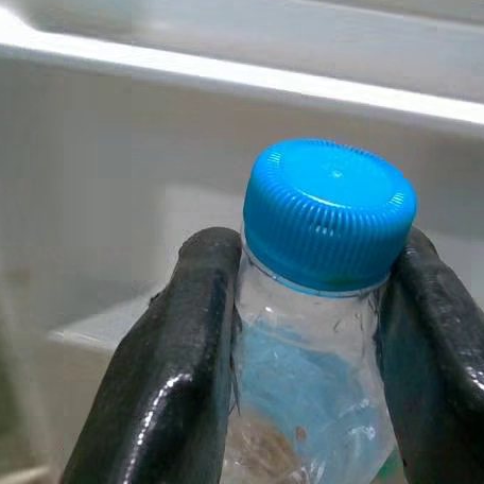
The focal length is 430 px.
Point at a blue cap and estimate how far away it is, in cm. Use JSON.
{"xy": [330, 213], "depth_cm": 6.9}
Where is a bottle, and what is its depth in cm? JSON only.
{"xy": [304, 378], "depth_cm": 9.1}
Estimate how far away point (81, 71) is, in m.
0.197
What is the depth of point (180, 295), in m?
0.068
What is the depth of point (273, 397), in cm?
9.6
